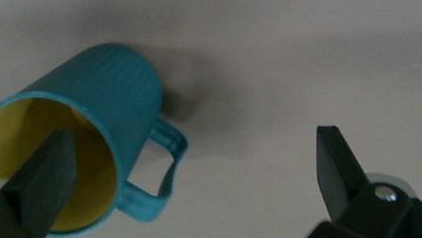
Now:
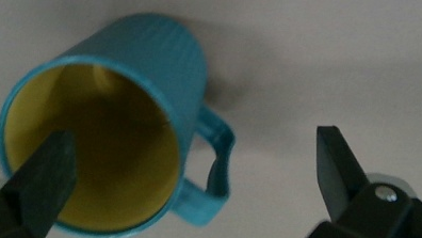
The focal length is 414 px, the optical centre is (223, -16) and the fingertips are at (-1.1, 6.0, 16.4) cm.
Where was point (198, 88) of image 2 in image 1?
[150, 108]
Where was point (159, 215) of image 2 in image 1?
[104, 217]
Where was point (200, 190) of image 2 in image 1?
[147, 192]
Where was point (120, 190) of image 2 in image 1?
[83, 197]
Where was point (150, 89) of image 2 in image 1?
[98, 119]
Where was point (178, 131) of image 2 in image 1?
[120, 151]
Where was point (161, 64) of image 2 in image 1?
[114, 94]
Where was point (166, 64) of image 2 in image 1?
[119, 93]
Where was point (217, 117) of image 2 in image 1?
[173, 128]
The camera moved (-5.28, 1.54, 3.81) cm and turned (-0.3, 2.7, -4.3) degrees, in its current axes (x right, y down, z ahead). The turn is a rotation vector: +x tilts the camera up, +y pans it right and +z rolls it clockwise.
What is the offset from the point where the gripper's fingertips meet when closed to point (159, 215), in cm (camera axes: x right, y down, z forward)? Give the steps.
Same point in image 1: (104, 217)
Lens distortion: small
Corrected for the turn = (104, 217) rotated by (0.3, -2.7, 4.3) degrees = (66, 207)
Shift in x = 66 - 159 = -93 px
Pixels from centre = 66 - 223 = -157 px
Depth = (focal length × move right - pixels from centre × move ahead) / shift = (414 × (-5.28) - (-157) × 3.81) / (-93) = (-2185.92 - (-598.17)) / (-93) = -1587.75 / (-93) = 17.1 cm
Right of the camera = (x - centre x) × depth / focal length = (159 - 223) × 17.1 / 414 = -2.6 cm
Down from the camera = (y - centre y) × depth / focal length = (215 - (-16)) × 17.1 / 414 = 9.5 cm
Offset = (right, down, depth) - fingertips = (-2.6, 9.5, 17.1) - (-1.1, 6.0, 16.4) = (-1.5, 3.5, 0.7) cm
Between the fingers? no
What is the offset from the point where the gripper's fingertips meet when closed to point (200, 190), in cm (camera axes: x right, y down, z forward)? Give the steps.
Same point in image 1: (147, 192)
Lens distortion: small
Corrected for the turn = (147, 192) rotated by (0.3, -2.7, 4.3) degrees = (111, 184)
Shift in x = 111 - 200 = -89 px
Pixels from centre = 111 - 223 = -112 px
Depth = (focal length × move right - pixels from centre × move ahead) / shift = (414 × (-5.28) - (-112) × 3.81) / (-89) = (-2185.92 - (-426.72)) / (-89) = -1759.2 / (-89) = 19.8 cm
Right of the camera = (x - centre x) × depth / focal length = (200 - 223) × 19.8 / 414 = -1.1 cm
Down from the camera = (y - centre y) × depth / focal length = (190 - (-16)) × 19.8 / 414 = 9.9 cm
Offset = (right, down, depth) - fingertips = (-1.1, 9.9, 19.8) - (-1.1, 6.0, 16.4) = (0.0, 3.9, 3.4) cm
Between the fingers? no
